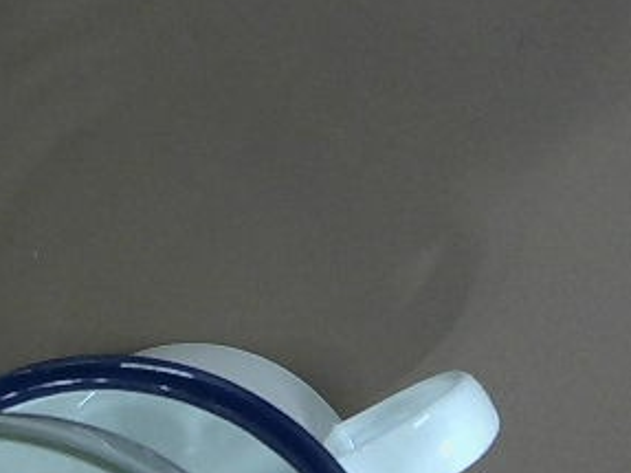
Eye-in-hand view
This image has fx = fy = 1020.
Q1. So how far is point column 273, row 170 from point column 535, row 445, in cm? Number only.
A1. 10.0

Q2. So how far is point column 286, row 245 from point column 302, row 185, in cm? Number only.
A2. 1.7

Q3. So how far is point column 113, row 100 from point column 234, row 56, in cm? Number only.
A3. 3.6

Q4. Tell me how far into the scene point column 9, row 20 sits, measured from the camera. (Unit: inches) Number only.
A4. 11.1

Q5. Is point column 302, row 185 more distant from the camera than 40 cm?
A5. no

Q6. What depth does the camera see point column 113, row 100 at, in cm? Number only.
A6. 27.9

